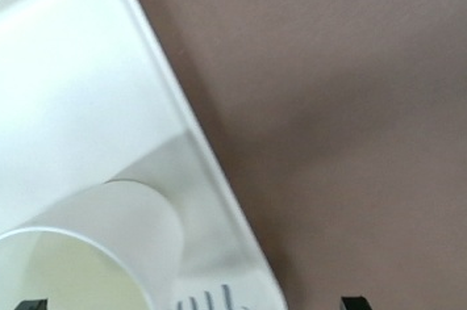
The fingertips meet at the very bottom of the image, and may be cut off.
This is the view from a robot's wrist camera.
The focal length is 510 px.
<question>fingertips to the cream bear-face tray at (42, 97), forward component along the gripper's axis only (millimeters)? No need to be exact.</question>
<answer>99</answer>
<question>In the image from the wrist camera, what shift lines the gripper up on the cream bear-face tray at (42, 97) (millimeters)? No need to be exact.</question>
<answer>left by 81, up by 61</answer>
